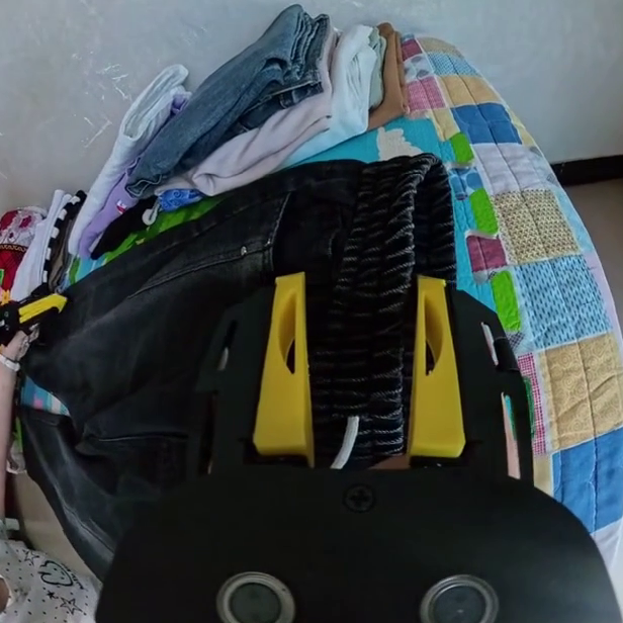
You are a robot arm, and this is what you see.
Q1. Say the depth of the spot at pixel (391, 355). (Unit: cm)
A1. 15

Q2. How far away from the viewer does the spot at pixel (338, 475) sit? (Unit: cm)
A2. 5

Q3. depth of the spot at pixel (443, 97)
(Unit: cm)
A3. 27

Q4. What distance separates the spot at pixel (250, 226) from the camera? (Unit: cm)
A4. 28

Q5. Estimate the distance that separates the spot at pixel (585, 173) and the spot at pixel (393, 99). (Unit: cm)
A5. 94

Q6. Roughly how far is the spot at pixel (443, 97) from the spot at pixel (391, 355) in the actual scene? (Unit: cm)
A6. 34

